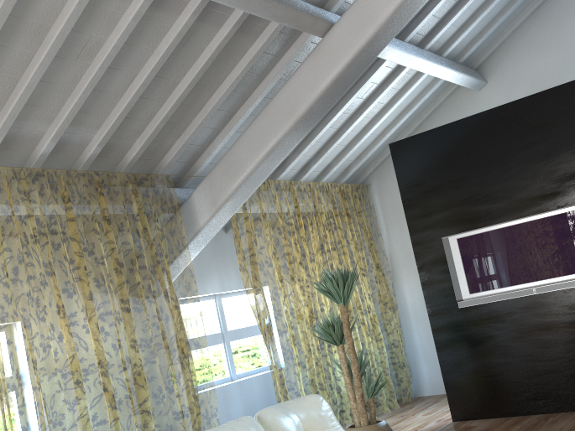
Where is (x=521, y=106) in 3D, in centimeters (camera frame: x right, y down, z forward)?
(194, -91, 638)

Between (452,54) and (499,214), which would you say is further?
(452,54)

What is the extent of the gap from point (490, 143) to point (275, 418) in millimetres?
3775

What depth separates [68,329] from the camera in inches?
536

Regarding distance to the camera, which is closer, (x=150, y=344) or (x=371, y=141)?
(x=371, y=141)

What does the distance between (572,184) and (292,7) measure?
8.97 ft

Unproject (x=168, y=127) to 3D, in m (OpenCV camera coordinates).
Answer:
(-0.94, -0.69, 5.86)

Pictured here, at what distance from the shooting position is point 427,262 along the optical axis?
685cm

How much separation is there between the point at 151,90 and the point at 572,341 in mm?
3892

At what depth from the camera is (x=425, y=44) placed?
717 cm

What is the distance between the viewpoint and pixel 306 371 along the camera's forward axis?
42.8ft

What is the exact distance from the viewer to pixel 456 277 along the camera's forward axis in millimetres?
6642

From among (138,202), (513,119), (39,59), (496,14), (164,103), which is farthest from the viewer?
(138,202)

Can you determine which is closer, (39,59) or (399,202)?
(39,59)

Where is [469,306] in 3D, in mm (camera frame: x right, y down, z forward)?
(1597, 803, 6630)

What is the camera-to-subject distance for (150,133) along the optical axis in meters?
5.67

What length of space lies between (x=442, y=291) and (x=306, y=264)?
7.53 meters

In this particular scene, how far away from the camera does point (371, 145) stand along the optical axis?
845 centimetres

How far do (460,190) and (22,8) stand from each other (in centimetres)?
405

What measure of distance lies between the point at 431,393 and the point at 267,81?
14.5ft

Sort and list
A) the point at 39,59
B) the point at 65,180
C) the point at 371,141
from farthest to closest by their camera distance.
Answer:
the point at 65,180
the point at 371,141
the point at 39,59

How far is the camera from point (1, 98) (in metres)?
4.54

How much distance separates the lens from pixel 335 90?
5684 mm
